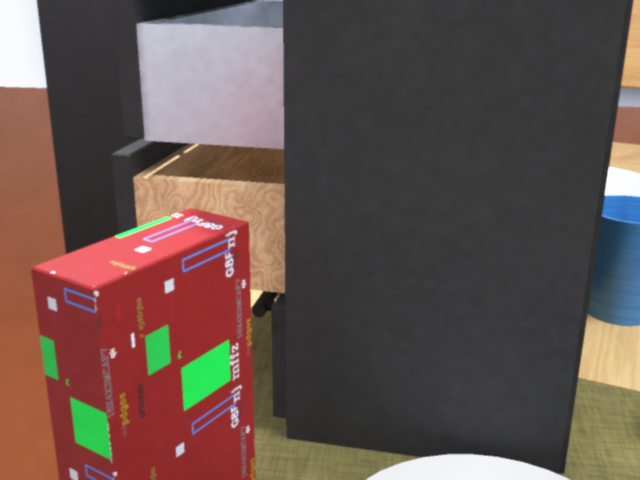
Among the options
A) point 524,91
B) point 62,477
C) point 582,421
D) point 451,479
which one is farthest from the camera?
point 582,421

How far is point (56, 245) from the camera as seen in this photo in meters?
2.54

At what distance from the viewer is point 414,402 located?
46.1 cm

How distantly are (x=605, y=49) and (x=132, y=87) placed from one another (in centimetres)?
25.6

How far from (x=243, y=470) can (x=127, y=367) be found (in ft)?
0.39

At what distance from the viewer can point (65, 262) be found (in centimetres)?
31.1

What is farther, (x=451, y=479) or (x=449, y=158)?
(x=451, y=479)

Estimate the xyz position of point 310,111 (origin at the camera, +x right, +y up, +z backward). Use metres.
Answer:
(-0.005, 0.069, -0.413)

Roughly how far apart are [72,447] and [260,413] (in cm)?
20.3

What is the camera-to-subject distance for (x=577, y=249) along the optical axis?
40.7cm

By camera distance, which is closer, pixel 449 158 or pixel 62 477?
pixel 62 477

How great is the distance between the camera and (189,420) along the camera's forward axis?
1.158 ft

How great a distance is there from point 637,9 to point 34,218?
209.3 centimetres

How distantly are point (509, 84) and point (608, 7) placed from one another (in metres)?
0.06

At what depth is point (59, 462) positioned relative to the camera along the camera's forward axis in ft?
1.11

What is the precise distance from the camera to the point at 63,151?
179.8 centimetres

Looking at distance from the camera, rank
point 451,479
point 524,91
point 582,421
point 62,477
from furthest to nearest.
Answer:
1. point 582,421
2. point 451,479
3. point 524,91
4. point 62,477

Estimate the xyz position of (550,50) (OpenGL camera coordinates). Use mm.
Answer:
(113, 93, -376)

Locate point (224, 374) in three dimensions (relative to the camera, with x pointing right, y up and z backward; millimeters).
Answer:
(-46, -65, -369)

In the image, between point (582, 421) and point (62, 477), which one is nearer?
point (62, 477)

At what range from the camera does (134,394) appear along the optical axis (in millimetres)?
318

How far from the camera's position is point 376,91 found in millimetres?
402

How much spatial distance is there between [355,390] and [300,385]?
0.113 ft
